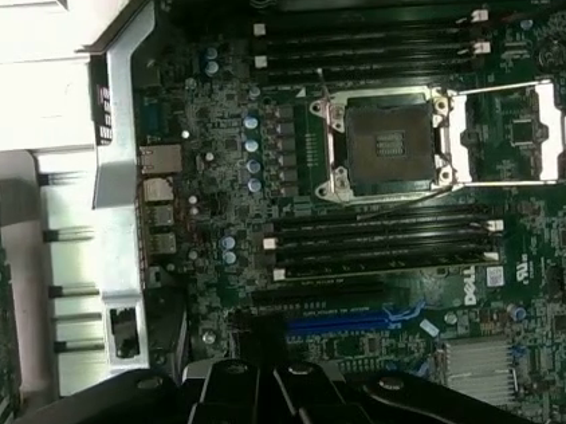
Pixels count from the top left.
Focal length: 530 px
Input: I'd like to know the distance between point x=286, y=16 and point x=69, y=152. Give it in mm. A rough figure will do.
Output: 174
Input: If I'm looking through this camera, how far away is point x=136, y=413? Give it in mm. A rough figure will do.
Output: 94
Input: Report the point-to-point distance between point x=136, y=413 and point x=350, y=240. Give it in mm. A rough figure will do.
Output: 277
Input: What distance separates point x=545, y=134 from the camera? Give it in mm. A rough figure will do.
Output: 335
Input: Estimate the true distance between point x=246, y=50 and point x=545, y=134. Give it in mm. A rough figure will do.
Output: 192
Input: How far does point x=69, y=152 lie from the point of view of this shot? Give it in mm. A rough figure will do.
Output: 352
